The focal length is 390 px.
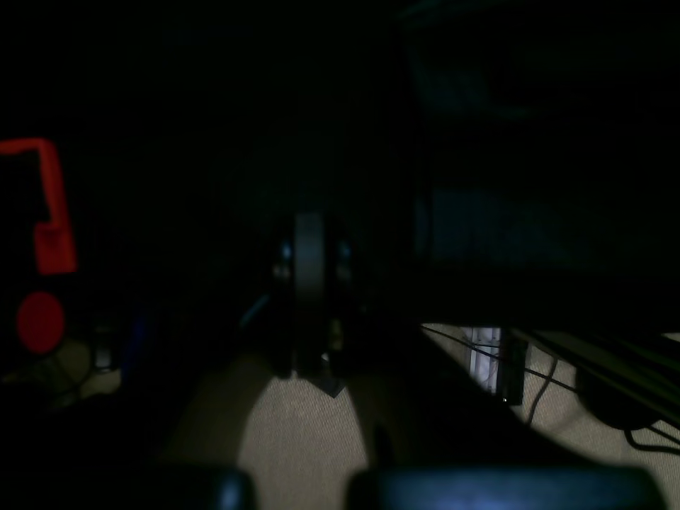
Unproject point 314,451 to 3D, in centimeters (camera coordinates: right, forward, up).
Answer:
(-6.3, 90.4, -46.5)

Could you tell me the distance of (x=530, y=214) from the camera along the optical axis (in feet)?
0.488

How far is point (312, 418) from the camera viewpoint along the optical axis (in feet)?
2.949

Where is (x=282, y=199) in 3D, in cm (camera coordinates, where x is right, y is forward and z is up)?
(-2.3, 15.1, 2.2)

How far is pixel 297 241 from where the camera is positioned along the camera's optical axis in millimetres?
98

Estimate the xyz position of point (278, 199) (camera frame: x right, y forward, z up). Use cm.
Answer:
(-2.5, 15.1, 2.2)

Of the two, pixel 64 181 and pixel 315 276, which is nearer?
pixel 315 276

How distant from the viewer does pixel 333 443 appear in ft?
2.962

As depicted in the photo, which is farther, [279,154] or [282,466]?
[282,466]

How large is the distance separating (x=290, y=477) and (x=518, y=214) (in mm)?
953

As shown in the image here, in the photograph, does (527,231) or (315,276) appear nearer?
(315,276)

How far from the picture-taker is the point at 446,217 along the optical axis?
148 mm

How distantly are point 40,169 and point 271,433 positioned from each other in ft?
2.907

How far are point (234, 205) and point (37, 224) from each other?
0.078 meters

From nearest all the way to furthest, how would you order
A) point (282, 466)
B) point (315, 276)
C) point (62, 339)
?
1. point (315, 276)
2. point (62, 339)
3. point (282, 466)

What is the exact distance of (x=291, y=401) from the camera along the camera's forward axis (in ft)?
2.944

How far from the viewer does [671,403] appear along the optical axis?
1.252 ft

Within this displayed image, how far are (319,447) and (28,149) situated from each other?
912mm

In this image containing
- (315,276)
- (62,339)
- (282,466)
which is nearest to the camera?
(315,276)

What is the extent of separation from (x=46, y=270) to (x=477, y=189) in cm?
17.0

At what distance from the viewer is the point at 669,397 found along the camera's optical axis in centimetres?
38.4

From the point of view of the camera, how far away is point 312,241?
0.098 meters

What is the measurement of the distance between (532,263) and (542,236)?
11 millimetres
